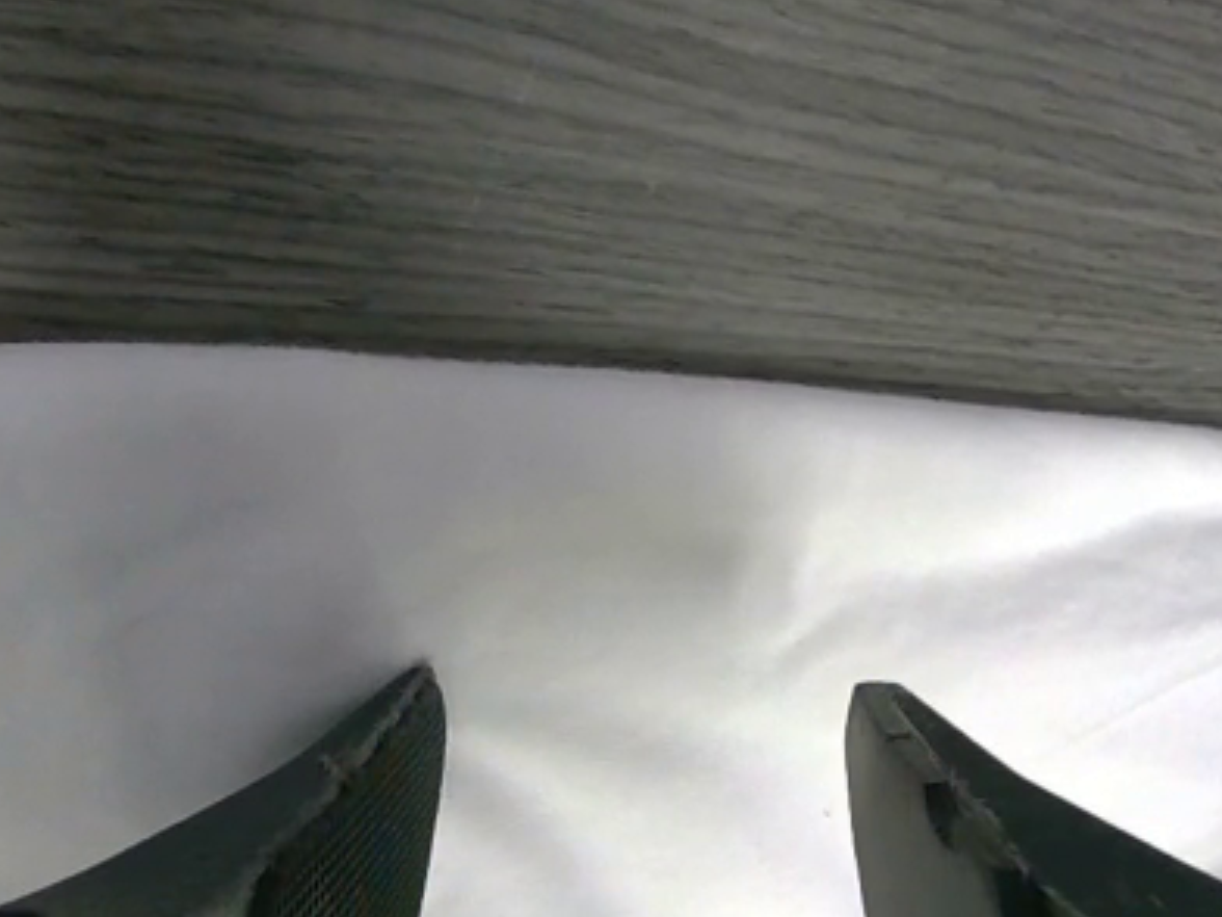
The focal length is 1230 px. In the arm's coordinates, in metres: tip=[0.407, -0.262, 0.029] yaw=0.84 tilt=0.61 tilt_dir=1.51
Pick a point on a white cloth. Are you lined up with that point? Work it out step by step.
White cloth: at (10, 603)
Going straight down, the gripper lands at: (601, 646)
Error right in the image ≈ -0.064 m
Error up in the image ≈ 0.025 m
Image right, in the arm's axes = (cos(yaw), sin(yaw)) = (cos(0.84), sin(0.84)) = (0.667, 0.745)
Image up, in the arm's axes = (-sin(yaw), cos(yaw)) = (-0.745, 0.667)
Move = error right · image right + error up · image up = -0.064 · (0.667, 0.745) + 0.025 · (-0.745, 0.667) = (-0.061, -0.031) m
New position = tip + move = (0.407, -0.262) + (-0.061, -0.031) = (0.346, -0.293) m
Distance to move = √((-0.061)² + (-0.031)²) = 0.068 m
Lined up (within 0.02 m)? 0.068 ≥ 0.02, so no
